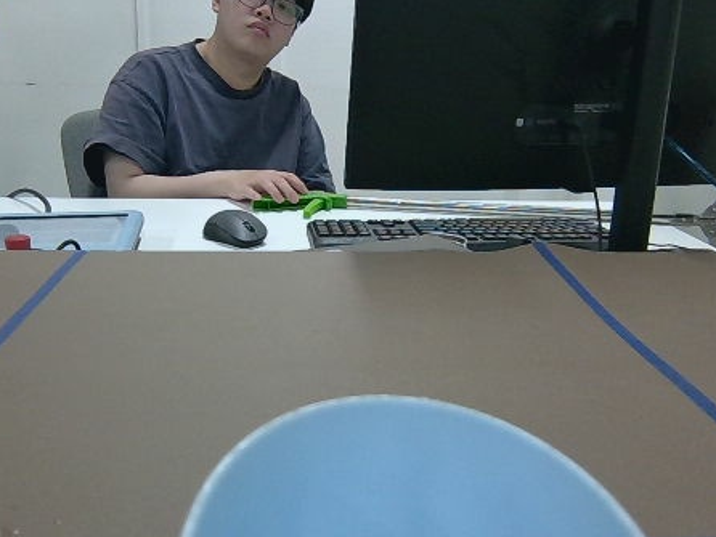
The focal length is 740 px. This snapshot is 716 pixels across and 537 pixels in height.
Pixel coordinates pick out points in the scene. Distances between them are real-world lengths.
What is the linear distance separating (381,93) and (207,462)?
0.478 m

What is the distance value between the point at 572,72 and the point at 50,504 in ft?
2.127

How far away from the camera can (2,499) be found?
0.968ft

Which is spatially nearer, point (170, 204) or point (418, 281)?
point (418, 281)

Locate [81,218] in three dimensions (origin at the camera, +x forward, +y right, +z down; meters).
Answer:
(1.016, -0.386, -0.069)

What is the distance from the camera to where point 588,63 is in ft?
2.499

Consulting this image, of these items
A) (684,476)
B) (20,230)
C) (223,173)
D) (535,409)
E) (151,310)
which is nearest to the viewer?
(684,476)

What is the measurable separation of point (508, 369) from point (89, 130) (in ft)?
4.292

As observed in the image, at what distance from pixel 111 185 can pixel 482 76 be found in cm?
86.7

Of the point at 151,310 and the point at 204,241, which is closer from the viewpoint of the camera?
the point at 151,310

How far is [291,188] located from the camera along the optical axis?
48.74 inches

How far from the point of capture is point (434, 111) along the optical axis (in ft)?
2.427

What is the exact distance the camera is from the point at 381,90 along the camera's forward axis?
0.719 metres

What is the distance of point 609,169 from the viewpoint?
811 mm

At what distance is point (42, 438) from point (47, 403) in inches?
1.41

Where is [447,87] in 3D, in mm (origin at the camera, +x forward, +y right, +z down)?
(734, 87, -178)

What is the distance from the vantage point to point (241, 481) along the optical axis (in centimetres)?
16.2

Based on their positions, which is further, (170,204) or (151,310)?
(170,204)

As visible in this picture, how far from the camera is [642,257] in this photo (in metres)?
0.658

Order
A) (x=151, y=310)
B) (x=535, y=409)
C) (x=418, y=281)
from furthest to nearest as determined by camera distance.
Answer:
(x=418, y=281)
(x=151, y=310)
(x=535, y=409)

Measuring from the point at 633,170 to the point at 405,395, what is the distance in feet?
1.427

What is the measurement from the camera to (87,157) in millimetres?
1398

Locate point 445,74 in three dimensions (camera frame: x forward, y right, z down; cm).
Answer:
(72.9, 8.5, -18.9)
